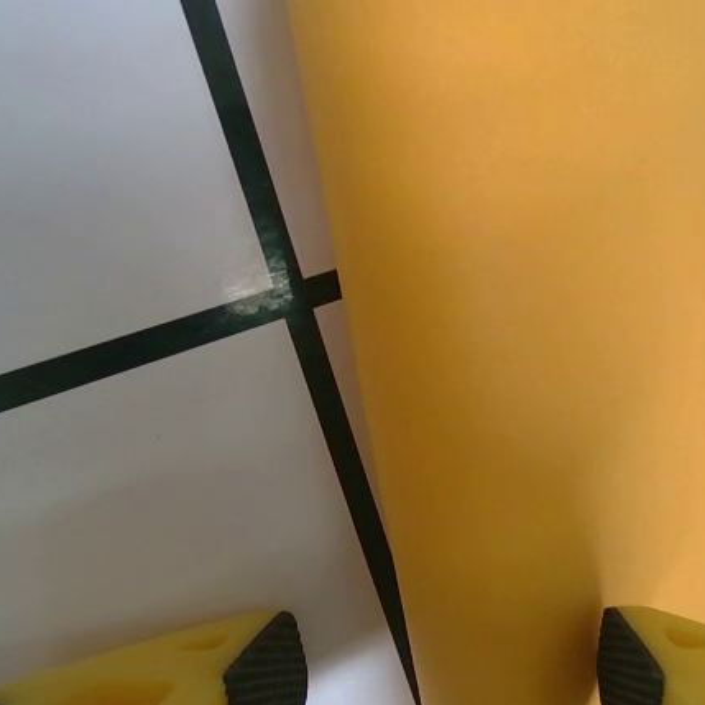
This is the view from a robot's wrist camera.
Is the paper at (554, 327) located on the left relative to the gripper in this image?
No
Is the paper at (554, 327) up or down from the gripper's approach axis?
up
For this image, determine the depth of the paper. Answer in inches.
3.7
